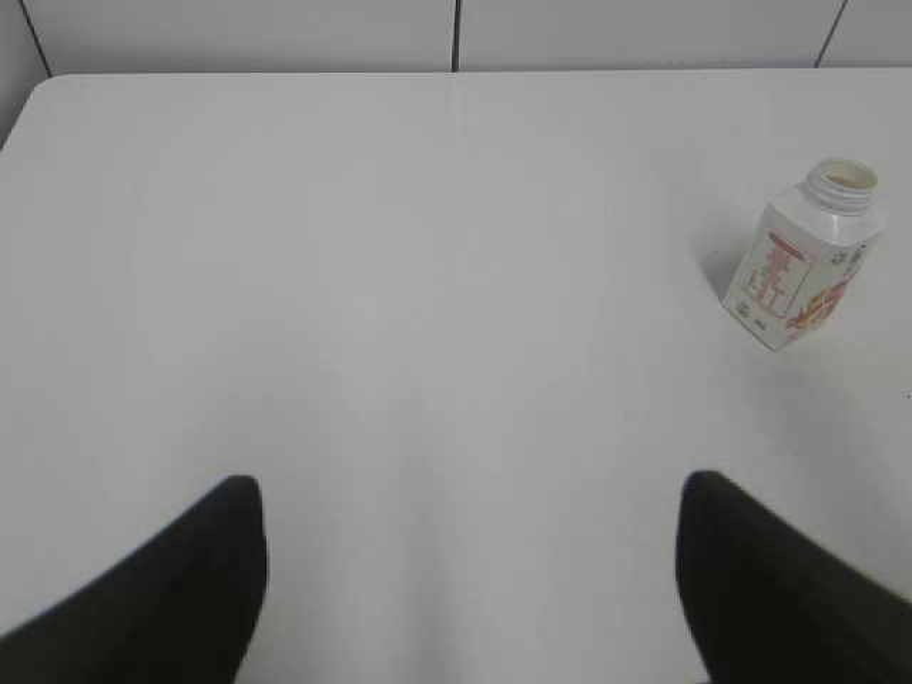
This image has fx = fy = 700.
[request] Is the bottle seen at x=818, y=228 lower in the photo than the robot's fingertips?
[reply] No.
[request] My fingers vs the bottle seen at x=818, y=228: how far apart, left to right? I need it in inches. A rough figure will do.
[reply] Looks like 7 in right.
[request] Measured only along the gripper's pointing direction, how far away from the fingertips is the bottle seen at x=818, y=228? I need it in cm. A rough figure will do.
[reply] 27 cm.
